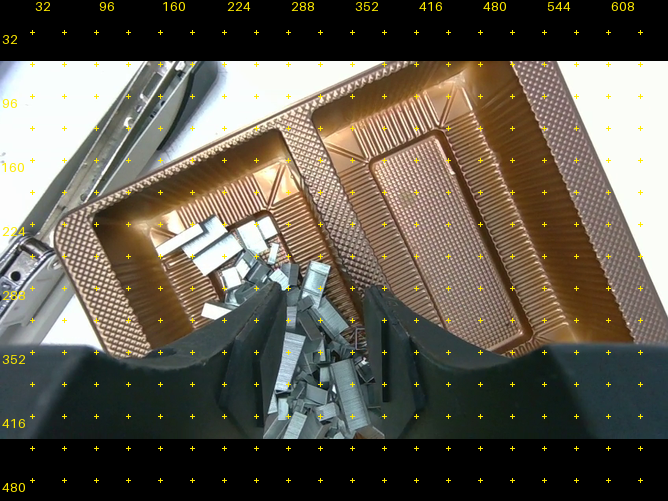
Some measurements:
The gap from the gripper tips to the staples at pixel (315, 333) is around 5 centimeters.
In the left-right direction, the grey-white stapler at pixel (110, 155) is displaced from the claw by 11 centimeters to the left.
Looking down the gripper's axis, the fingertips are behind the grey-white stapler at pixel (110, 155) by 7 centimeters.
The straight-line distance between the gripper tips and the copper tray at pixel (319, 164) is 6 centimeters.
